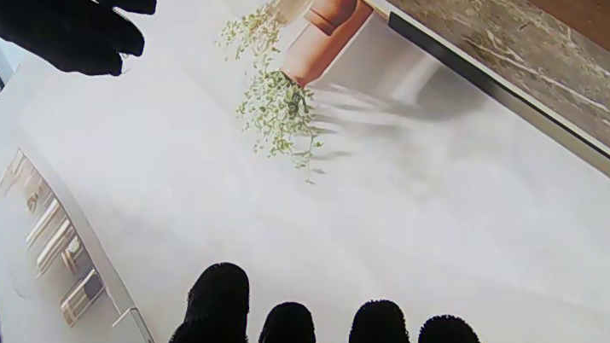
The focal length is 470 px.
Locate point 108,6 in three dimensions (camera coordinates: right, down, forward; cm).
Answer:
(-10.3, -8.6, 24.6)

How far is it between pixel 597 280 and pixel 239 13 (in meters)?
0.649

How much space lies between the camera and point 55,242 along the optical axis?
85.6cm

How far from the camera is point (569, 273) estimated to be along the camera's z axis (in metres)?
0.526

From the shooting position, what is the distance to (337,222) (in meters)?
0.660

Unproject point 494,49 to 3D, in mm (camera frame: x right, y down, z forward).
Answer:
(180, -114, 491)

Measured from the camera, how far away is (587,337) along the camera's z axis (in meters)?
0.498

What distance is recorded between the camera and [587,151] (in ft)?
1.780

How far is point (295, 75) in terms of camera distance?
747mm

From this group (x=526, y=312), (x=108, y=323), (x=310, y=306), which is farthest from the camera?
(x=108, y=323)

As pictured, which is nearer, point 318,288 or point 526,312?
point 526,312

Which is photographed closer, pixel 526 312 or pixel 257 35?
pixel 526 312

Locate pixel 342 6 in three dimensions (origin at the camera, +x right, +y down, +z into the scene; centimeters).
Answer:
(5.2, -24.0, 73.6)

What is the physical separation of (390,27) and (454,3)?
0.232 metres

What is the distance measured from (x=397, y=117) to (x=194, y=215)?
348 millimetres

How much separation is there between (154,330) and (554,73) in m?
0.623

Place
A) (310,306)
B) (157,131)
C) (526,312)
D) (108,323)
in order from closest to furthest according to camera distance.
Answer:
(526,312) → (310,306) → (108,323) → (157,131)

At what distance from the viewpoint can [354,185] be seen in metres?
0.667

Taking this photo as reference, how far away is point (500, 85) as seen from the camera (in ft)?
1.871

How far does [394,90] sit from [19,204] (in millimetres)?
799

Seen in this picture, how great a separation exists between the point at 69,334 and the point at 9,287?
218 mm

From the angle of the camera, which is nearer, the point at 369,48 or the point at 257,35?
the point at 369,48

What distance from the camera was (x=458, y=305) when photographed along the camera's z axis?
0.560m
